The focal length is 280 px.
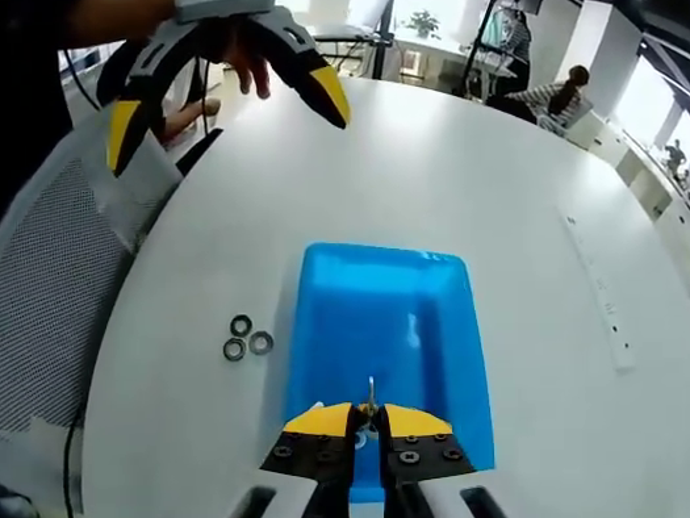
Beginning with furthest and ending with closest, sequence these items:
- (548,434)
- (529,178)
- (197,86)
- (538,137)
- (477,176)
(197,86)
(538,137)
(529,178)
(477,176)
(548,434)

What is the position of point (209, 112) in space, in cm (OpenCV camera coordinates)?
(-46.8, -50.3, 77.4)

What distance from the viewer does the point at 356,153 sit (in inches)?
14.98

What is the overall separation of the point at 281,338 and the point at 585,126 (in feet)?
13.674

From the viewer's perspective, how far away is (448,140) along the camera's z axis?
0.447 metres

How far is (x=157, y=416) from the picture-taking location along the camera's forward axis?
156 millimetres

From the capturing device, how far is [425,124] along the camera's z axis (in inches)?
18.81

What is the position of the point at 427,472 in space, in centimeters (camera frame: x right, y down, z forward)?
(2.1, 5.6, 5.5)

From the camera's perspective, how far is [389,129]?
443 millimetres

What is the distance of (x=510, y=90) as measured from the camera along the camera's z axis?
67.11 inches

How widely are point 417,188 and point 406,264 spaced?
16.9cm

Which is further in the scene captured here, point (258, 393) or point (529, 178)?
point (529, 178)

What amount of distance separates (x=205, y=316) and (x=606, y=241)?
611 mm

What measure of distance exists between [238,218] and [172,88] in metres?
0.676

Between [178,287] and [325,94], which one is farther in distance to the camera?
[178,287]

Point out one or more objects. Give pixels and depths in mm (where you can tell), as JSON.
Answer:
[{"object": "container", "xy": [381, 287], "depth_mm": 227}, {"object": "tweezers", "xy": [371, 396]}]

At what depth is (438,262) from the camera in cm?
20.6

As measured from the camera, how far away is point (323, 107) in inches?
6.72
